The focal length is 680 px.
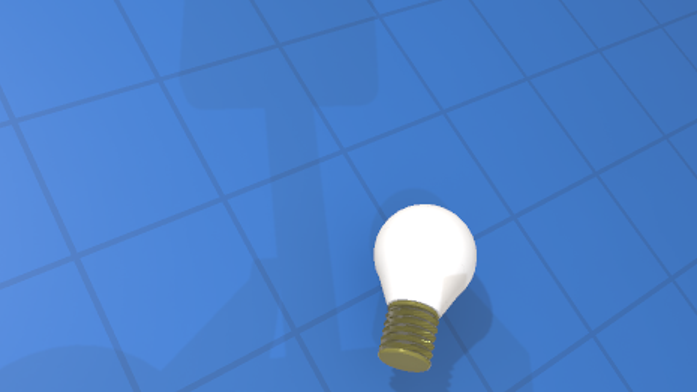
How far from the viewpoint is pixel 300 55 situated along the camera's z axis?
10.72 inches

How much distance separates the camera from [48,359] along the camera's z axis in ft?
0.634

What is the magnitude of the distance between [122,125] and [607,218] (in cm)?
19.7

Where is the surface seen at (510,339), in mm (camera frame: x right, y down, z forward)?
(57, 51, 249)

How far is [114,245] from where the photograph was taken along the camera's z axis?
21.4 centimetres

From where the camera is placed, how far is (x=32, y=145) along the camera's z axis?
218 millimetres

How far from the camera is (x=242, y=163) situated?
0.794 feet

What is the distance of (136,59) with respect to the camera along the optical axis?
245mm

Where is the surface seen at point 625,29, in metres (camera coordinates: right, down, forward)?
(0.140, -0.084, 0.350)

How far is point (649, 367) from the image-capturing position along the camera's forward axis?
0.264 metres

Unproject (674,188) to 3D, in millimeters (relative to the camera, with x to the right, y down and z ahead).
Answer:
(145, -4, 311)

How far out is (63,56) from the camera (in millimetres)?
236

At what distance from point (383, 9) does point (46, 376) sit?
0.649 ft

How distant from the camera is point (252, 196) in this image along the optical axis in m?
0.238
